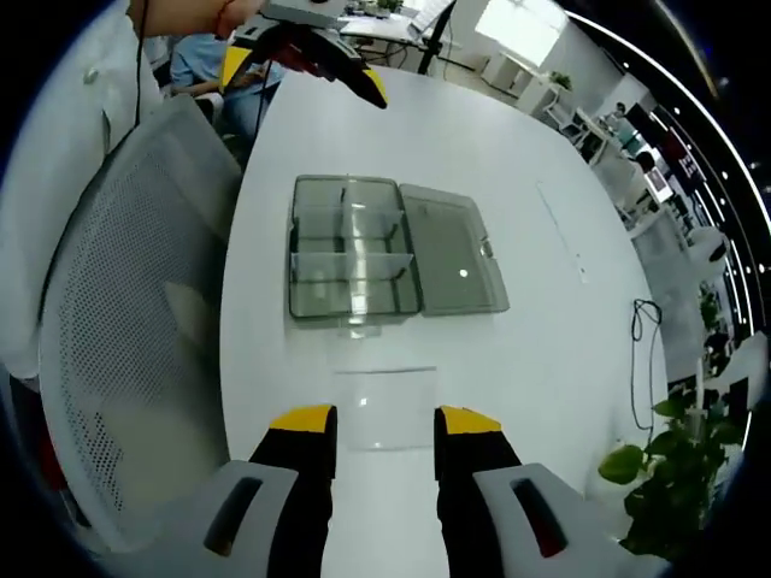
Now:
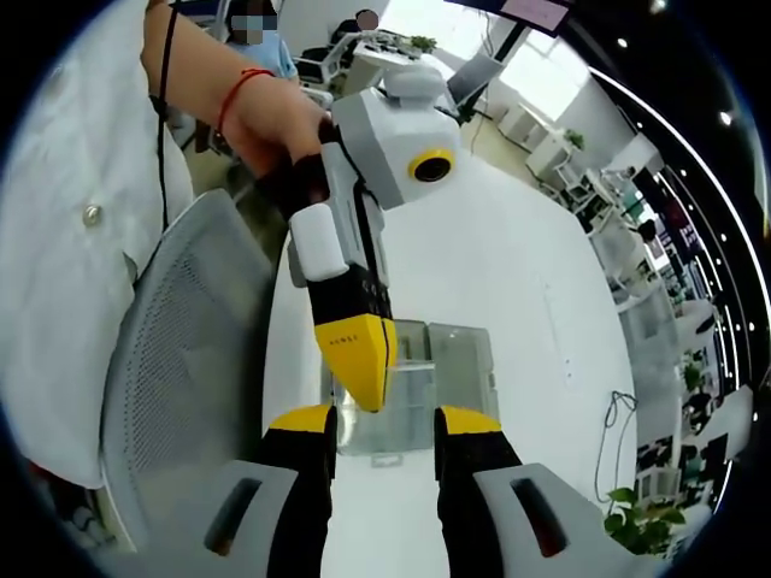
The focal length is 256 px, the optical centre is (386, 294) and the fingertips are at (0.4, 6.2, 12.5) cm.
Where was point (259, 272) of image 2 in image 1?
[228, 173]
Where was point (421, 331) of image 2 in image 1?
[392, 192]
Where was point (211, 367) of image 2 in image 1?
[172, 267]
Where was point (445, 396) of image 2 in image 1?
[432, 266]
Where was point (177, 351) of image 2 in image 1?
[137, 239]
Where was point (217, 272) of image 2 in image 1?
[184, 167]
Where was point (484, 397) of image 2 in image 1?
[481, 264]
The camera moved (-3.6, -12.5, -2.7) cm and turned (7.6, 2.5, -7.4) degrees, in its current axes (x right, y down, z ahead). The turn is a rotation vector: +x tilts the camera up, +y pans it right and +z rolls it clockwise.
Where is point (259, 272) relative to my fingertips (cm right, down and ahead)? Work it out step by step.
Same point in image 1: (228, 173)
Lens distortion: too large to triangulate
Estimated depth ~ 30.1 cm
Right of the camera ~ -16.4 cm
Down from the camera ~ -2.9 cm
Offset = (right, down, depth) - fingertips = (-16.4, -2.9, 30.1) - (0.4, 6.2, 12.5) = (-16.8, -9.1, 17.6) cm
Would closing now pinch that exact spot? no
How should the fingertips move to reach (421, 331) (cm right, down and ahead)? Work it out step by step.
Same point in image 1: (392, 192)
Lens distortion: small
Corrected for the turn = (392, 192) rotated by (-7.6, -2.5, 7.4) degrees = (391, 230)
Shift in y = 230 - 331 = -101 px
Pixels from centre = 230 - 294 = -64 px
Depth = (focal length * move down - pixels from centre * move ahead) / shift = (256 * (-12.5) - (-64) * (-2.7)) / (-101) = (-3200 - 172.8) / (-101) = -3372.8 / (-101) = 33.4 cm
Right of the camera = (x - centre x) * depth / focal length = (421 - 386) * 33.4 / 256 = 4.6 cm
Down from the camera = (y - centre y) * depth / focal length = (331 - 294) * 33.4 / 256 = 4.8 cm
Offset = (right, down, depth) - fingertips = (4.6, 4.8, 33.4) - (0.4, 6.2, 12.5) = (4.2, -1.4, 20.9) cm
Would closing now pinch that exact spot? no
